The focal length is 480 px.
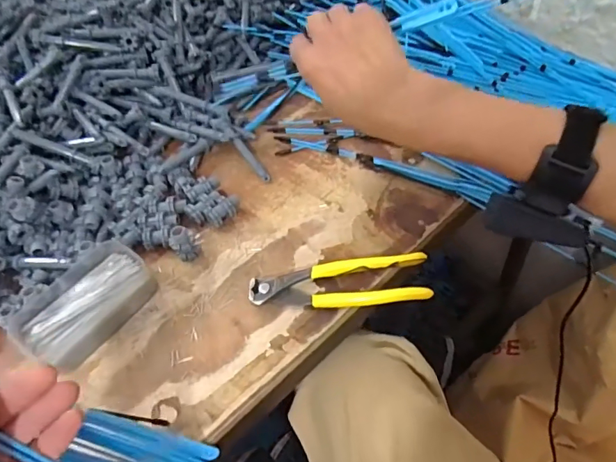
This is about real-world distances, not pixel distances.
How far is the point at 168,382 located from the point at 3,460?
18.2 centimetres

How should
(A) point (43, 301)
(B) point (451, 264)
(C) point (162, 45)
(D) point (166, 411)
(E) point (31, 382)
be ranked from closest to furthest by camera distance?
(E) point (31, 382) → (D) point (166, 411) → (A) point (43, 301) → (C) point (162, 45) → (B) point (451, 264)

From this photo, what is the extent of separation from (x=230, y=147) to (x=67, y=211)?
0.19 metres

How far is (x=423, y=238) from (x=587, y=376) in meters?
0.38

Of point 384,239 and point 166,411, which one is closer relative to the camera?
point 166,411

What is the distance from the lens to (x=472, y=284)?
107.4 centimetres

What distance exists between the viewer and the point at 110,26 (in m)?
0.64

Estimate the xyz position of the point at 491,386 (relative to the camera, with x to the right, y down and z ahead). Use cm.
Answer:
(31.0, 26.3, 79.3)

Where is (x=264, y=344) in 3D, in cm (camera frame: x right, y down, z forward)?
(-3.8, 10.1, 43.5)

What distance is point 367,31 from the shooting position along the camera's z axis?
0.36 metres

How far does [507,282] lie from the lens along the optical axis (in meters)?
1.07

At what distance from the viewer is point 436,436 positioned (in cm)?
43.8

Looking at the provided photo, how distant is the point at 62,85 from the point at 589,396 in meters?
0.79

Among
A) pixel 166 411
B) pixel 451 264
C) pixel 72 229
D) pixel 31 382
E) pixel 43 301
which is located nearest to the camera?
pixel 31 382

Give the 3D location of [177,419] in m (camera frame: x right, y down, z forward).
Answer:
(-0.105, 0.154, 0.404)

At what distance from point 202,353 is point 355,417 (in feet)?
0.50

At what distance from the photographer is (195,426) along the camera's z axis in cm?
40.2

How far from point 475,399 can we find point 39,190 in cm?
69.9

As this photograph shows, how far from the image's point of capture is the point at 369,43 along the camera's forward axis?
0.35m

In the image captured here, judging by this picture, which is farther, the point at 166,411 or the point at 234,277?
the point at 234,277

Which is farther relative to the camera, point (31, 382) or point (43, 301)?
point (43, 301)

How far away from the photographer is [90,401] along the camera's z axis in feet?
1.41

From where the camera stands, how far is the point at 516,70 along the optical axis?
0.59m
